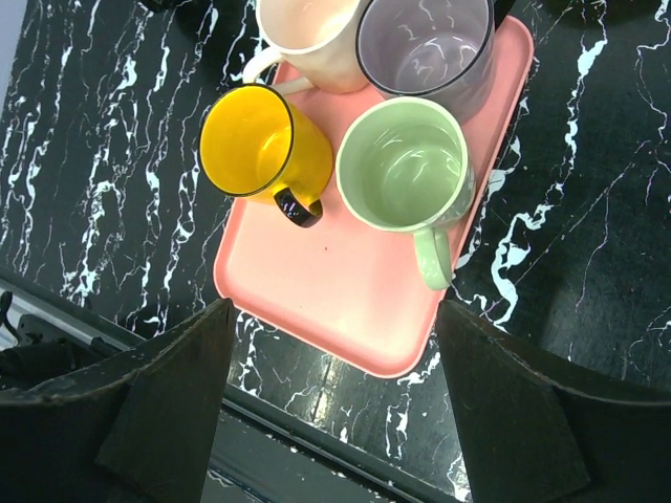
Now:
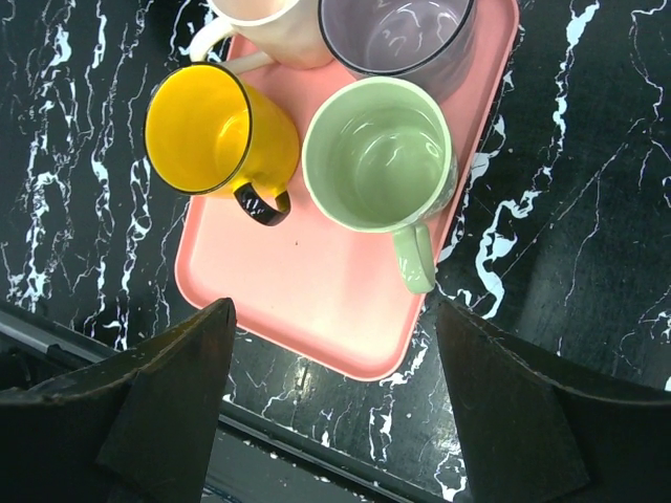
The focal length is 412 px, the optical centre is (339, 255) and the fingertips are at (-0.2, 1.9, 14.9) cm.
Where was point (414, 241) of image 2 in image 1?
[433, 242]
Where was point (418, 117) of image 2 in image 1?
[440, 135]
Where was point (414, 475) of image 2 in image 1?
[428, 473]
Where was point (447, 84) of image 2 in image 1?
[467, 106]
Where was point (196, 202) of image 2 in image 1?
[237, 207]
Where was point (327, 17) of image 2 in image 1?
[363, 46]
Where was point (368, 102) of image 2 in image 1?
[396, 119]
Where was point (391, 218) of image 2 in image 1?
[412, 221]
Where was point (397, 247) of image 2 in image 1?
[418, 246]
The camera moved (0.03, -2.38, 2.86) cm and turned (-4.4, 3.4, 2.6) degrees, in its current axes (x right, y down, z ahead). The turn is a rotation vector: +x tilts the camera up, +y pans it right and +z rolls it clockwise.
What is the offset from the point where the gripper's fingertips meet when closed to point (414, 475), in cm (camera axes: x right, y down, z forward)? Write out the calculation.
Same point in image 1: (428, 473)
Lens distortion: small
Corrected for the turn = (428, 473) rotated by (4.4, -3.4, -2.6) degrees = (409, 428)
Parallax in y = 428 - 475 = -47 px
Pixels from centre = 428 - 255 = 173 px
Depth = (focal length * move down - pixels from centre * move ahead) / parallax = (412 * (-2.38) - 173 * 2.86) / (-47) = (-980.56 - 494.78) / (-47) = -1475.34 / (-47) = 31.4 cm
Right of the camera: about 5.8 cm
Down from the camera: about 16.9 cm
Offset = (right, down, depth) - fingertips = (5.8, 16.9, 31.4) - (-0.2, 1.9, 14.9) = (6.0, 15.0, 16.5) cm
Between the fingers? no
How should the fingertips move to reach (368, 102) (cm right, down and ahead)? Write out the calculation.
Same point in image 1: (396, 119)
Lens distortion: small
Corrected for the turn = (396, 119) rotated by (4.4, -3.4, -2.6) degrees = (365, 82)
Parallax in y = 82 - 102 = -20 px
Pixels from centre = 82 - 255 = -173 px
Depth = (focal length * move down - pixels from centre * move ahead) / parallax = (412 * (-2.38) - (-173) * 2.86) / (-20) = (-980.56 - (-494.78)) / (-20) = -485.78 / (-20) = 24.3 cm
Right of the camera = (x - centre x) * depth / focal length = (368 - 339) * 24.3 / 412 = 1.7 cm
Down from the camera = (y - centre y) * depth / focal length = (102 - 255) * 24.3 / 412 = -9.0 cm
Offset = (right, down, depth) - fingertips = (1.7, -9.0, 24.3) - (-0.2, 1.9, 14.9) = (1.9, -10.9, 9.4) cm
Between the fingers? no
